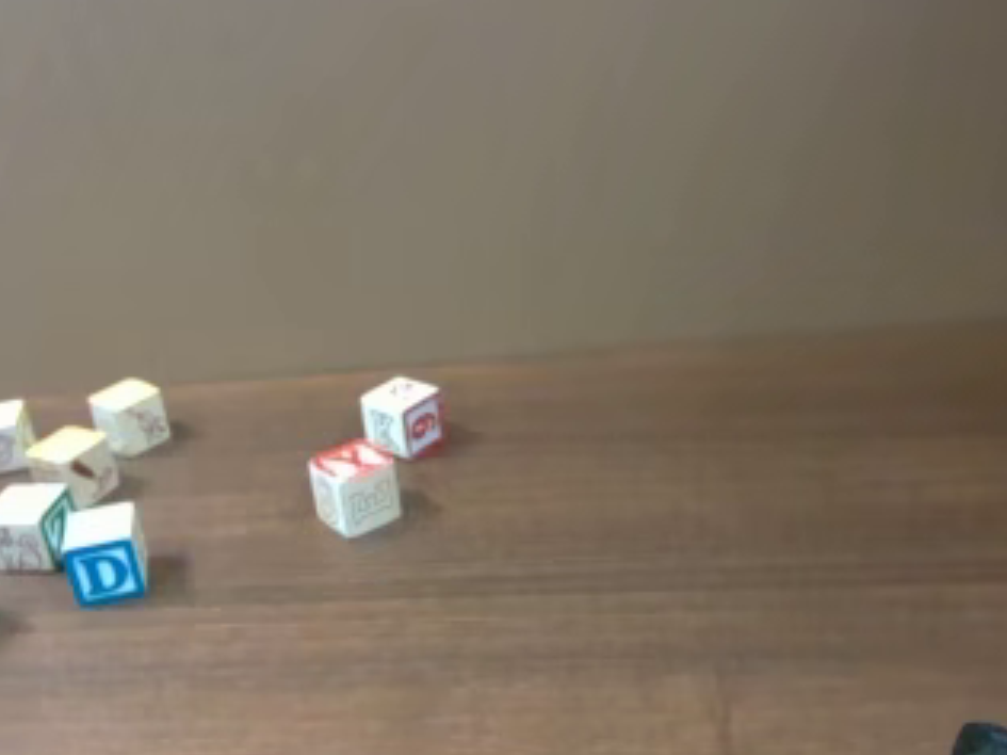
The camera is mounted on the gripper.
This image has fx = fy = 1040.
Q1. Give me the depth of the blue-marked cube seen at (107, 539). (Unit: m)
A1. 0.437 m.

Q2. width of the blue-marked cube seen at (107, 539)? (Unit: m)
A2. 0.034 m.

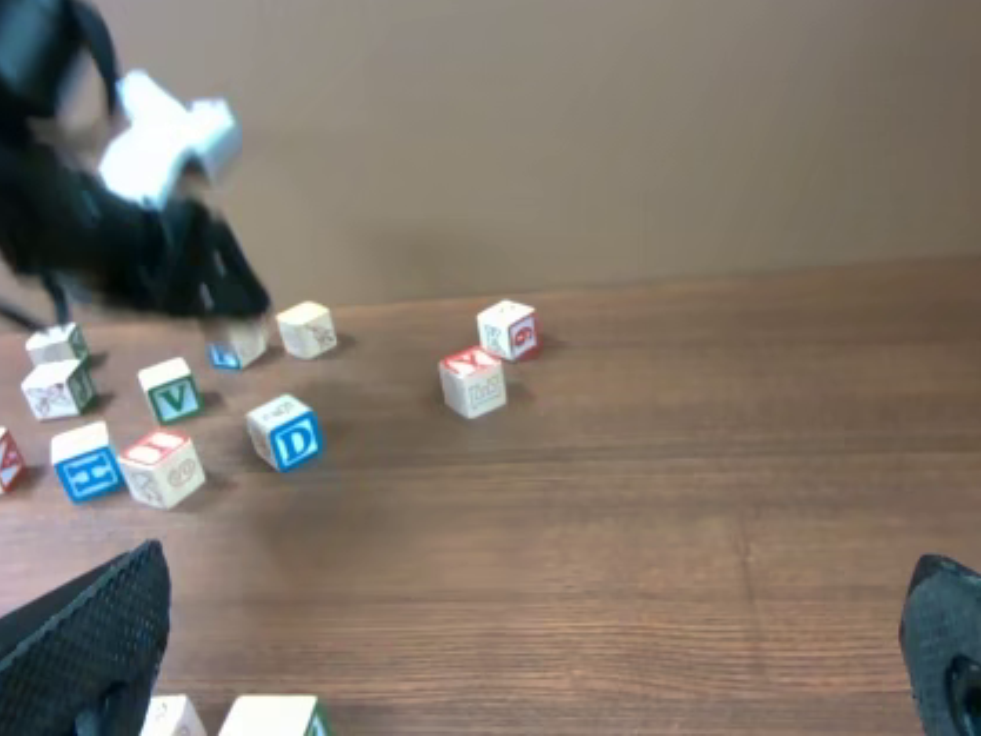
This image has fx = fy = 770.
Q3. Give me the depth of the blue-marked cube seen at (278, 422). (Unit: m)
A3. 0.437 m.

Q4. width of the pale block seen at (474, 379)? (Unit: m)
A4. 0.038 m.

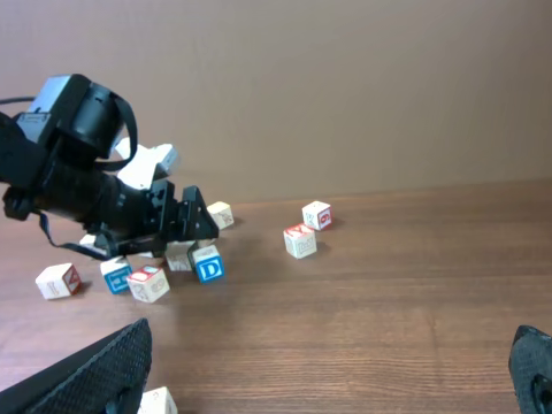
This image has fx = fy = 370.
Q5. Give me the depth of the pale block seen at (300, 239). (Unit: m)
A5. 0.464 m.

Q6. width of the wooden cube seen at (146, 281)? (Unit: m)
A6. 0.040 m.

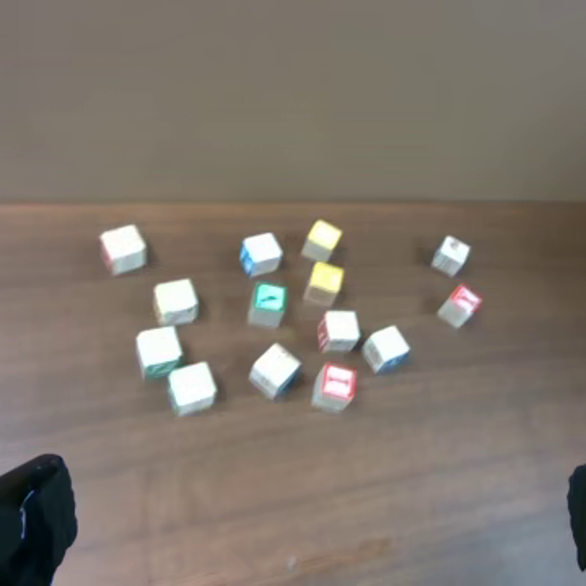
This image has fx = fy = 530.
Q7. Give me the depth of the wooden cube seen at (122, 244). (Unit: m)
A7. 0.490 m.

